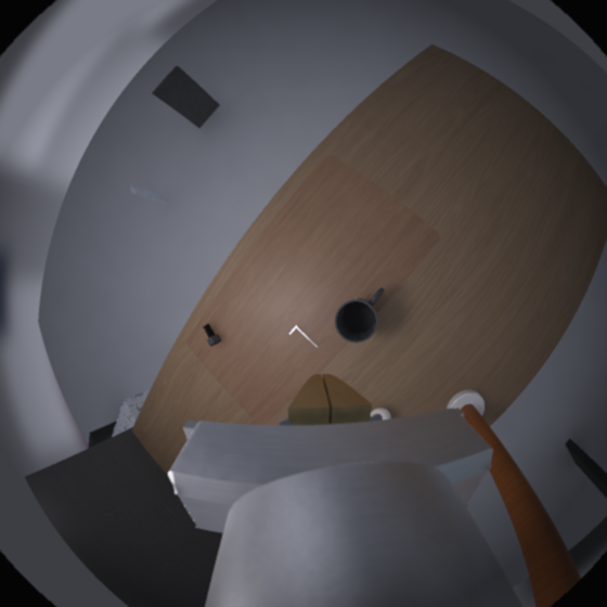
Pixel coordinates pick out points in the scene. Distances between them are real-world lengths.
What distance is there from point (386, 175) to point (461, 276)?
0.27 m

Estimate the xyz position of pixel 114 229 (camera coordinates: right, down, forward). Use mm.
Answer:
(-1813, -712, 1762)

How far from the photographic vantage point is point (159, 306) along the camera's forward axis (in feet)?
5.14

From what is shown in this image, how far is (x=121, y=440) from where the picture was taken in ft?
2.28

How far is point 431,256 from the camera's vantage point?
0.44 m

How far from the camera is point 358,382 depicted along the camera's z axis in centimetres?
49.2

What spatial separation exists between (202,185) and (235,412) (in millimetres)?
1458

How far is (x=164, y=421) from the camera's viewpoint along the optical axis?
687mm

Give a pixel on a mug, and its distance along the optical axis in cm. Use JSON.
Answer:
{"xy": [358, 319], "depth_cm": 48.3}

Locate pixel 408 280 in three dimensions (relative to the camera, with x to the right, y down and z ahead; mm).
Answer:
(209, -47, 454)

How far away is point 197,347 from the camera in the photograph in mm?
611

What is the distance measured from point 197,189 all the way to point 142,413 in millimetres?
1399

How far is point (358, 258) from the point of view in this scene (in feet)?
1.58

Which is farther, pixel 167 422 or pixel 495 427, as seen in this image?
pixel 495 427

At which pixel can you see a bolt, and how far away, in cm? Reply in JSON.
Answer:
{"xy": [211, 335], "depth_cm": 56.8}

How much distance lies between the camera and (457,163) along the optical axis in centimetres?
40.1

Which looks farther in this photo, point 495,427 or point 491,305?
point 495,427

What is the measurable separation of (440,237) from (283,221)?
34.1cm

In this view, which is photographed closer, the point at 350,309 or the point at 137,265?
the point at 350,309

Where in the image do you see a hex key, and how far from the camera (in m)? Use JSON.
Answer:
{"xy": [304, 334], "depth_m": 0.518}
